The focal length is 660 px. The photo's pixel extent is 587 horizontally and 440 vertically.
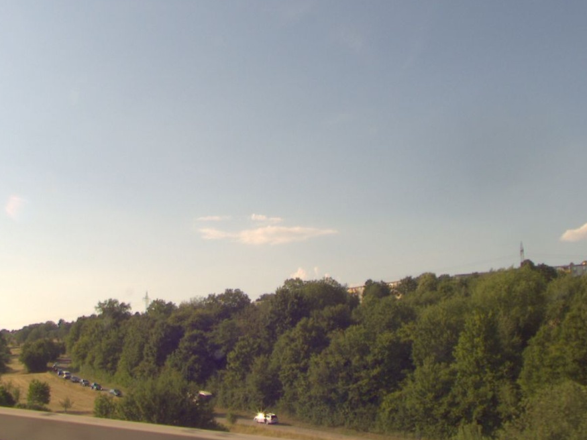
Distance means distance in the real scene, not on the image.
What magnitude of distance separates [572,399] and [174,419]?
3047 cm

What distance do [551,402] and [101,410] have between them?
3902 cm

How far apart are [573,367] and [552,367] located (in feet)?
11.8

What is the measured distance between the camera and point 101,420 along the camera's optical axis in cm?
5877

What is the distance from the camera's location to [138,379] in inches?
2107

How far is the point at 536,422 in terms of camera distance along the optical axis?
37.2m

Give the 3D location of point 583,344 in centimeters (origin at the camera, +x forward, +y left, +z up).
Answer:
(8067, -3284, -1406)

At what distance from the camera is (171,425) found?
50.0 metres

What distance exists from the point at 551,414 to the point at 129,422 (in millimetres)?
31865

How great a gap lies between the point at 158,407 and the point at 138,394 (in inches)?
75.9

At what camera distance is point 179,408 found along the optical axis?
50185 millimetres

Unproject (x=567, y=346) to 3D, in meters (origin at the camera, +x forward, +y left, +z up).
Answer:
(81.22, -31.36, -14.43)

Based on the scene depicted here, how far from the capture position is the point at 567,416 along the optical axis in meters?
37.5

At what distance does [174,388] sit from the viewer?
55.4 metres

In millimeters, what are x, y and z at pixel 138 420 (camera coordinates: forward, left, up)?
(52530, 13002, -16004)

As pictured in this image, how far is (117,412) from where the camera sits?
59.2 metres

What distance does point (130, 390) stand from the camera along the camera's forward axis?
2045 inches
